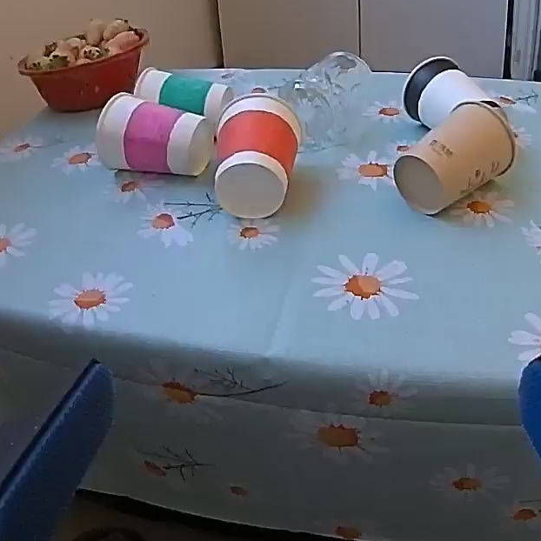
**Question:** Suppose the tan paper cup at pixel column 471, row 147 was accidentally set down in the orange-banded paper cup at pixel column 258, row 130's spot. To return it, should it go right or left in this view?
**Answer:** Right

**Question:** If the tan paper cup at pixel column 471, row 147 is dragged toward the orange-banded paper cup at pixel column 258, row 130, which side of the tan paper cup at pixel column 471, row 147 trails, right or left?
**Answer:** Right

